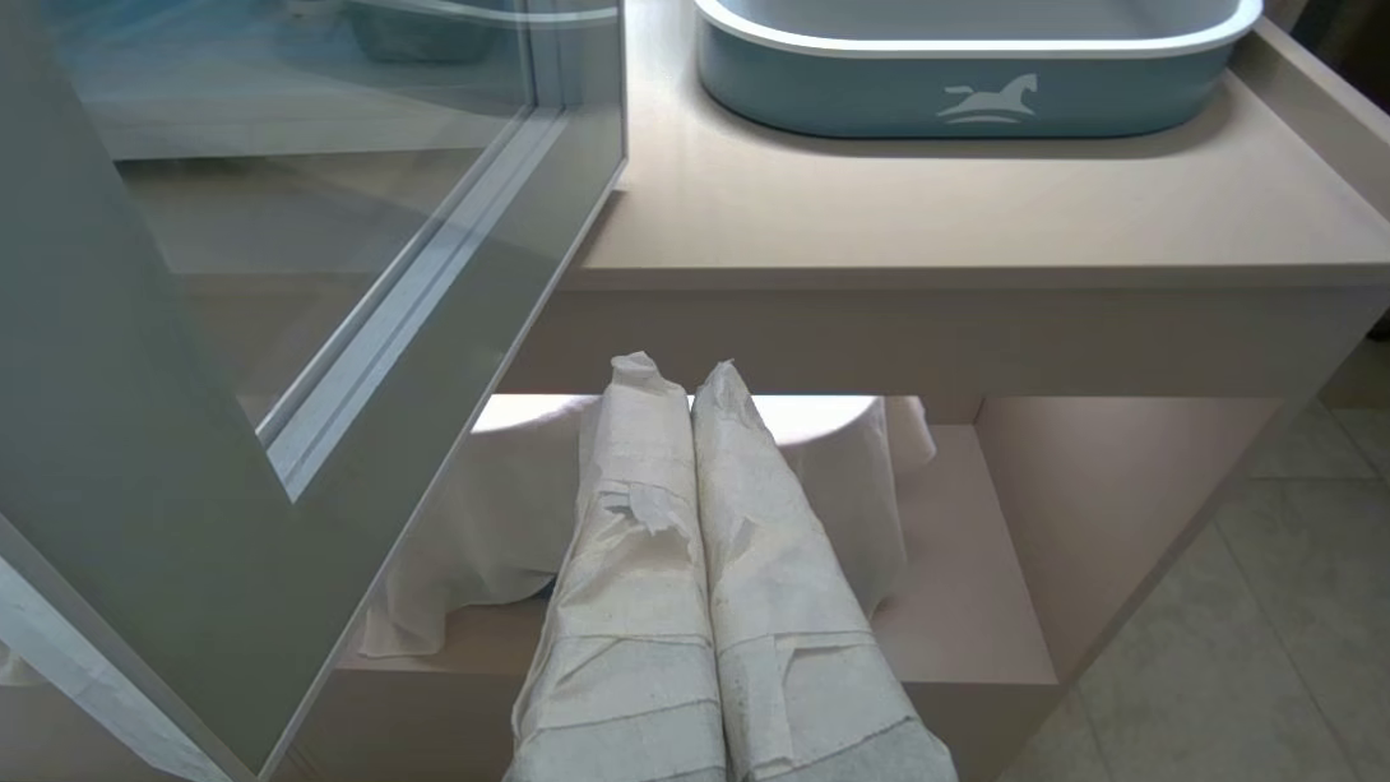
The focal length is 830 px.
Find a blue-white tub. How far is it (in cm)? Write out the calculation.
Location: (977, 64)
Edges: (696, 70), (1226, 70)
Size in pixels = 1226 - 696 = 530 px
Real size ≈ 32.0 cm
Distance from the camera = focal length * real size / size in pixels = 830 * 32.0 / 530 = 50.1 cm
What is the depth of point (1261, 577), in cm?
131.6
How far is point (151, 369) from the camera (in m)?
0.179
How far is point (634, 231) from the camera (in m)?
0.461
